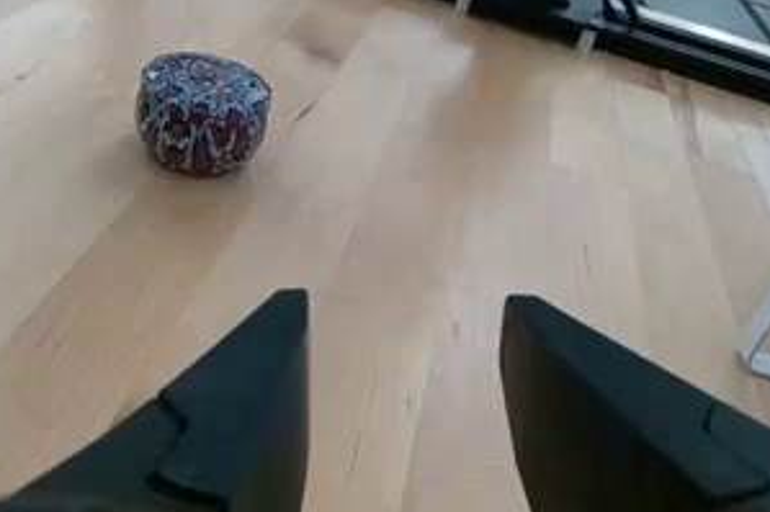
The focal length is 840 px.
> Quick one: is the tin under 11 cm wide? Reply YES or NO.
YES.
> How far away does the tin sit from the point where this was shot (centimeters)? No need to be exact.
Roughly 37 cm.
